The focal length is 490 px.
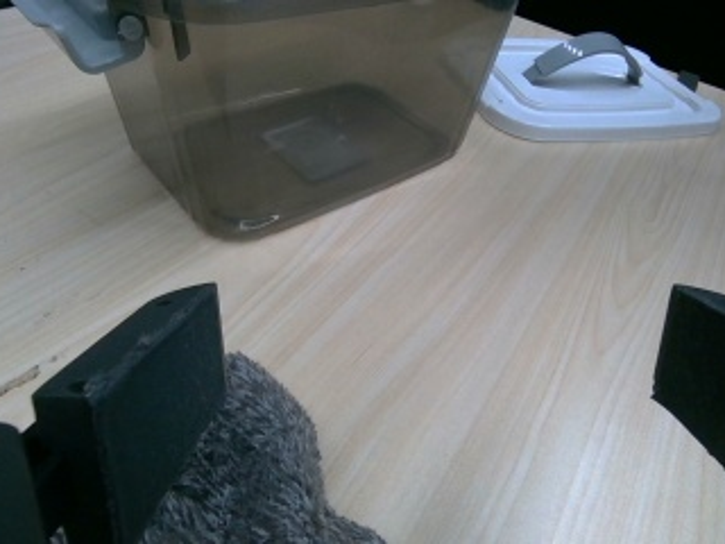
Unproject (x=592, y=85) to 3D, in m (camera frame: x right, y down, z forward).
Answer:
(0.207, -0.168, 0.427)

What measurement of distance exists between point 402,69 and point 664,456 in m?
0.219

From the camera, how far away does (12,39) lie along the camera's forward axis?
0.400 metres

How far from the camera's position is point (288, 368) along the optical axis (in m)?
0.218

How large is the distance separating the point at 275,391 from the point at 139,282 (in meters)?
0.101

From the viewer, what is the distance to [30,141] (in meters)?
0.312

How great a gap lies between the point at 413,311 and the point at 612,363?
4.00 inches

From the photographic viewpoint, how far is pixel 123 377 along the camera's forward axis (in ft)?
0.210

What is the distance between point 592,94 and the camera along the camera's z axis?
411 mm

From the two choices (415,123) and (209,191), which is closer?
(209,191)

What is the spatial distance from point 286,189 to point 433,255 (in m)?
0.088

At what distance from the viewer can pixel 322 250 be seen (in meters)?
0.270

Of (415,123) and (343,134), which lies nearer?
(343,134)

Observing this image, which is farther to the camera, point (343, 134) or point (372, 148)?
point (372, 148)

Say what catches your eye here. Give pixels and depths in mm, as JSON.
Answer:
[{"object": "knit", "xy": [243, 477], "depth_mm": 154}]

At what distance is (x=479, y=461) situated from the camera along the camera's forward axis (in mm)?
195

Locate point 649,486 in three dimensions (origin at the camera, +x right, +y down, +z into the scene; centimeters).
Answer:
(11.8, 8.8, 19.3)

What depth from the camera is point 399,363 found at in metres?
0.225
